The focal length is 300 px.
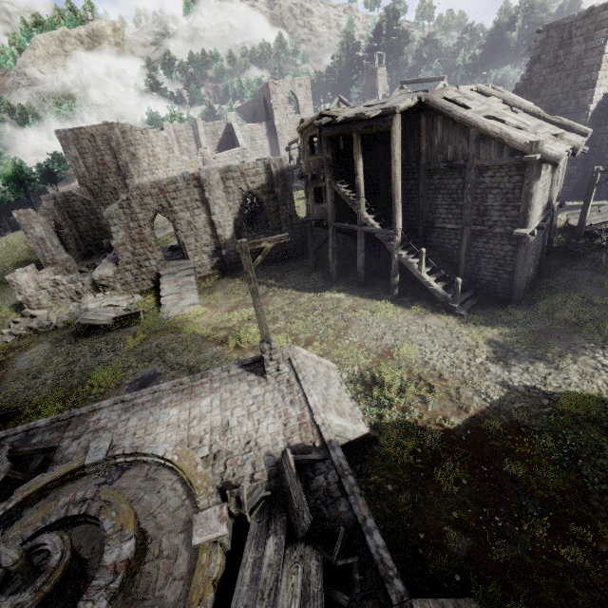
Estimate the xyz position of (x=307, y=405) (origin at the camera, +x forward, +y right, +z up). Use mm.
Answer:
(9305, 102, -3097)

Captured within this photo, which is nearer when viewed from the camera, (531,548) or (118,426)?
(531,548)

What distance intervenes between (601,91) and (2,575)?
33311 millimetres

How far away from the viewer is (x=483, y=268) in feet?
50.0

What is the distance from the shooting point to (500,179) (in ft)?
43.5

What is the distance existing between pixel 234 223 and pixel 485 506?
2172cm

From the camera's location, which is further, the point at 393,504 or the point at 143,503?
the point at 393,504

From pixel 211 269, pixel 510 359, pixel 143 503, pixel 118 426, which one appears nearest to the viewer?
pixel 143 503

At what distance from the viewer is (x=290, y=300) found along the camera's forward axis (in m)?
19.9

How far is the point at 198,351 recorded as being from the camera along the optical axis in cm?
1555

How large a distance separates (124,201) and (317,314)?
50.9 ft

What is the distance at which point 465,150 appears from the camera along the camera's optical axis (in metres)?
13.9

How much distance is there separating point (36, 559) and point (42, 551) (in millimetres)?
113

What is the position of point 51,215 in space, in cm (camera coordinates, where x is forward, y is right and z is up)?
(2617, -2171, 765)

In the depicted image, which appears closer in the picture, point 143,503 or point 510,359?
point 143,503

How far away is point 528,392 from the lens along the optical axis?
33.8 feet

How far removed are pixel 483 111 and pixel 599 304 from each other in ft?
32.7

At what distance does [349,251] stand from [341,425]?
17.5 m

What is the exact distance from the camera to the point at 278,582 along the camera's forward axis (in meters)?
5.10

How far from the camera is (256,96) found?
73.1 metres

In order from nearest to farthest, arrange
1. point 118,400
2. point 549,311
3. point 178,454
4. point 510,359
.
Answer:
point 178,454 → point 118,400 → point 510,359 → point 549,311

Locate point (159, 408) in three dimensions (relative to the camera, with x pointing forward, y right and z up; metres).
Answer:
(10.17, -4.85, -3.48)

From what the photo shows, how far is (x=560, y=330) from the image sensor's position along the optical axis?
12258mm
